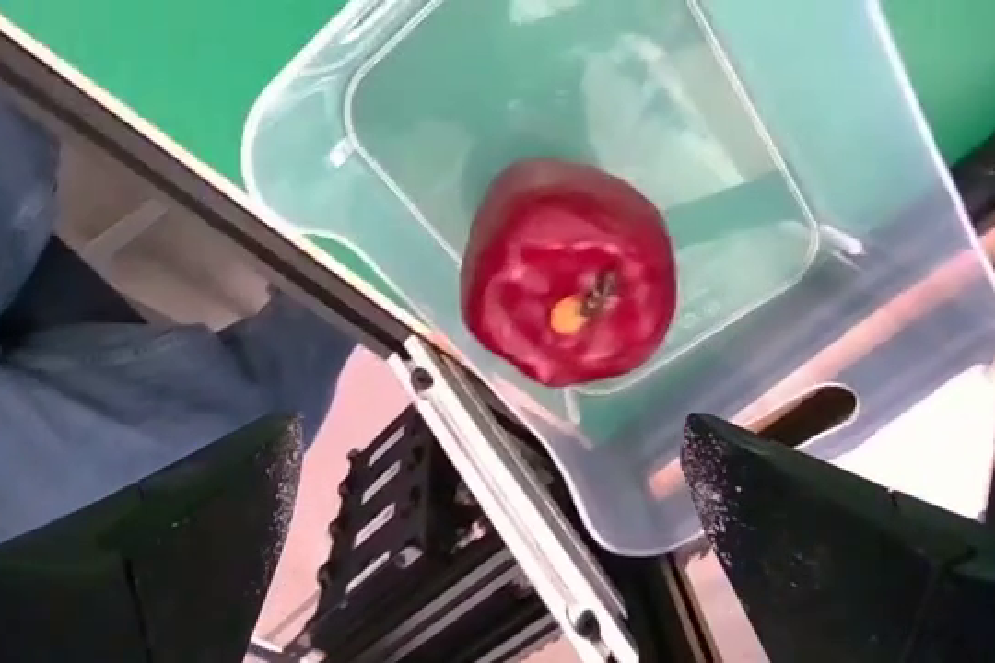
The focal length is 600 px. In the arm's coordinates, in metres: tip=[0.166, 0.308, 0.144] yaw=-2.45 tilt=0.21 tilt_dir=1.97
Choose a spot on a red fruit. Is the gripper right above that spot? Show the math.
Red fruit: at (570, 288)
Going straight down, the gripper lands at: (495, 280)
Error right in the picture ~ 0.019 m
Error up in the picture ~ 0.001 m
Picture right, in the arm's axes = (cos(yaw), sin(yaw)) = (cos(-2.45), sin(-2.45)) = (-0.770, -0.638)
Picture up, in the arm's axes = (-sin(yaw), cos(yaw)) = (0.638, -0.770)
Move = error right * picture right + error up * picture up = 0.019 * (-0.770, -0.638) + 0.001 * (0.638, -0.770) = (-0.014, -0.013) m
Goal = tip + move = (0.166, 0.308) + (-0.014, -0.013) = (0.152, 0.295) m
Distance to move = sqrt((-0.014)**2 + (-0.013)**2) = 0.019 m
Lined up (within 0.02 m)? 0.019 < 0.02, so yes
